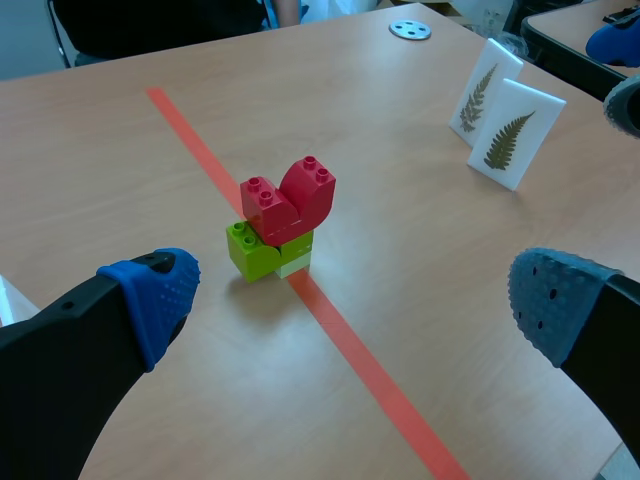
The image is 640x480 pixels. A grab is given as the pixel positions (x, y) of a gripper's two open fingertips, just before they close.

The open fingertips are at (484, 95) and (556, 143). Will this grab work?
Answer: Yes

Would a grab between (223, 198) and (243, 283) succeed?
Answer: No

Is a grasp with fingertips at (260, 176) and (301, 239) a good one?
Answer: Yes

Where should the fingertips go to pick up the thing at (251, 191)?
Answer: [[236, 173], [317, 243]]

